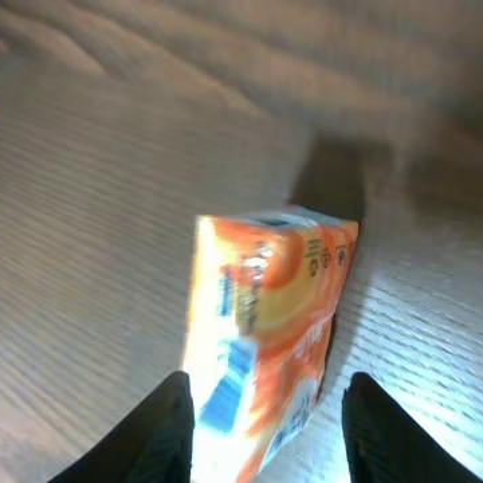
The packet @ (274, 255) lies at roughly 10 cm from the camera.
